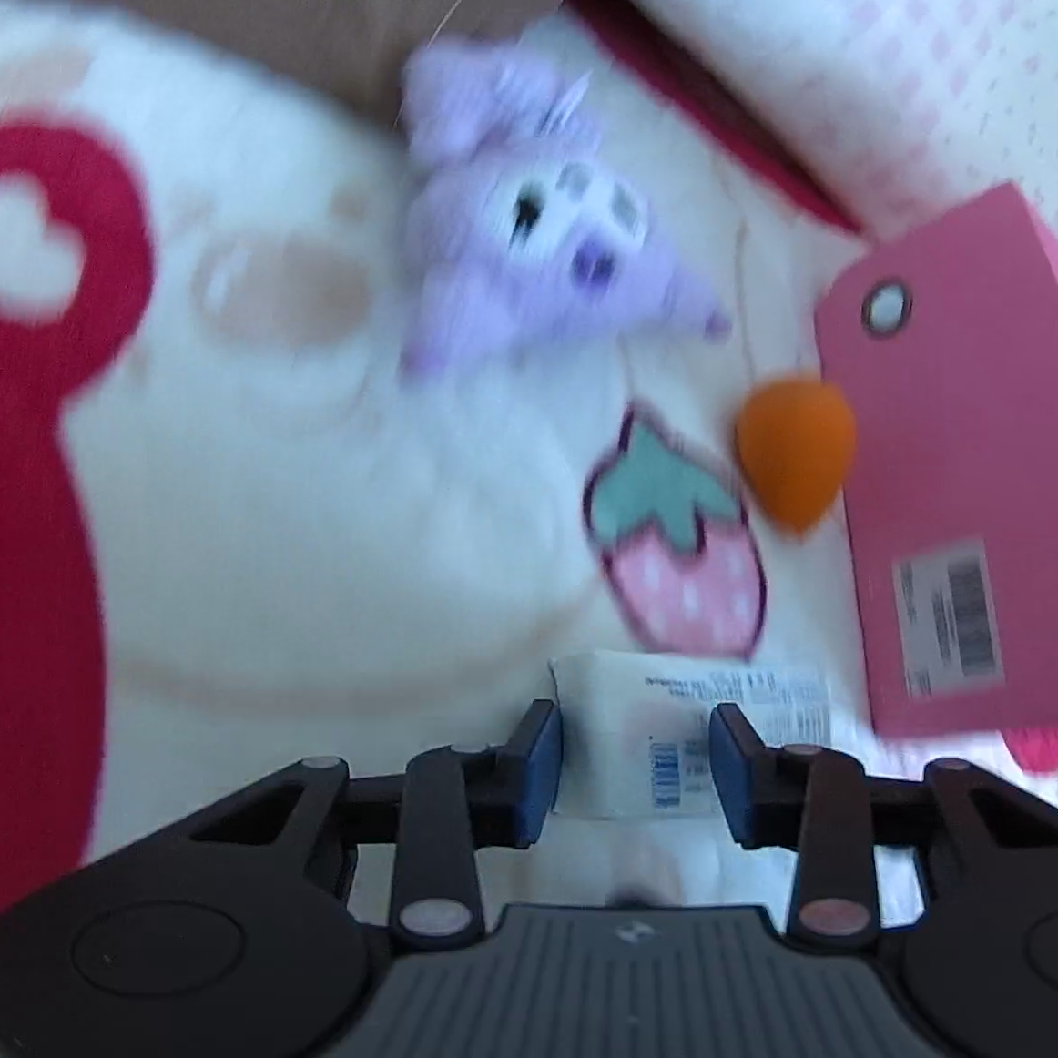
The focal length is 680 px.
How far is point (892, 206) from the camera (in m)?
0.300
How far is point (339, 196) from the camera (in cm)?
15.4
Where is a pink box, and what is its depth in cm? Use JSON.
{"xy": [1015, 503], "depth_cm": 20.3}
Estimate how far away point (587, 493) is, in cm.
18.7
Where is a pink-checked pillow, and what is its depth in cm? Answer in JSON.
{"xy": [914, 105], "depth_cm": 23.8}
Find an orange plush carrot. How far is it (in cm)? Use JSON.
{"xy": [793, 425], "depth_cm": 20.8}
